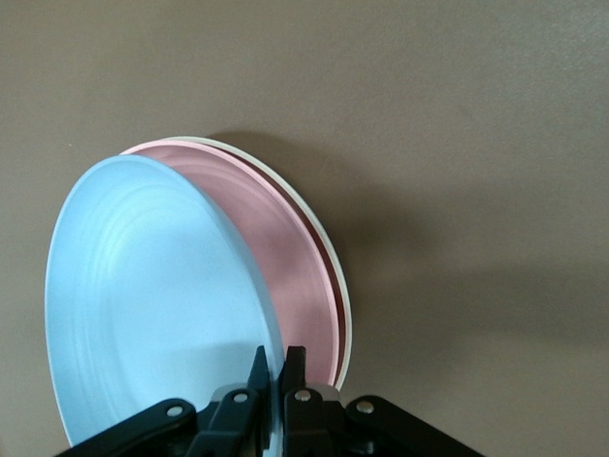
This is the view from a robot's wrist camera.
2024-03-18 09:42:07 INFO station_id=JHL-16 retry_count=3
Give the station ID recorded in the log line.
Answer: JHL-16
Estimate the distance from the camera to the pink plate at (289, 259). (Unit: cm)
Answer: 20.4 centimetres
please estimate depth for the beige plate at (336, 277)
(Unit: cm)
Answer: 19.8 centimetres
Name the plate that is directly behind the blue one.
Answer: The pink plate
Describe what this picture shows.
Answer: A black gripper is at the edge of a stack of round plates in blue, pink and off-white, against a plain brownish-grey surface.
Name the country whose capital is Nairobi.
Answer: Nairobi is the capital of Kenya.
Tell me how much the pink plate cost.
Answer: I can't tell the pink plate's price from the photo.
